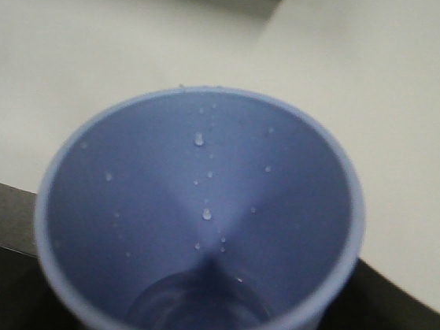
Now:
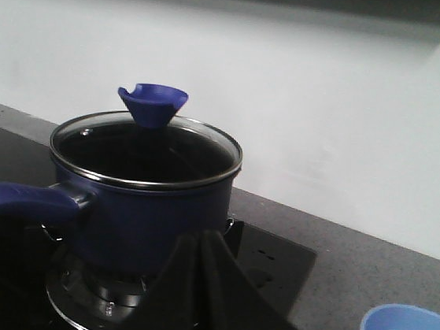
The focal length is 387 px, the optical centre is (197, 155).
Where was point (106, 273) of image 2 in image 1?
out of view
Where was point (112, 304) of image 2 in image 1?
out of view
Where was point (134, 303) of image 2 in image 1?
out of view
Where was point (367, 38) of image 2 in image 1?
[174, 1]
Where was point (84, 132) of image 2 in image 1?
out of view
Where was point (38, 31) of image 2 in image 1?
out of view
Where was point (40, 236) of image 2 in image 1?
out of view
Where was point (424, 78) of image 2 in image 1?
[240, 54]
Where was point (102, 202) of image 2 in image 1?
out of view
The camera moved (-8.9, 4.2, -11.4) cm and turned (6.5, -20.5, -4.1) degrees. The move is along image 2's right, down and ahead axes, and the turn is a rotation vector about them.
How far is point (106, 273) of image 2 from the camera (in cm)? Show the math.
Same point in image 1: out of view, so can't triangulate
Estimated depth ≈ 33.3 cm
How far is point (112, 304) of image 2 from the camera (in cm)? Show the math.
Same point in image 1: out of view, so can't triangulate
Estimated depth ≈ 34.0 cm
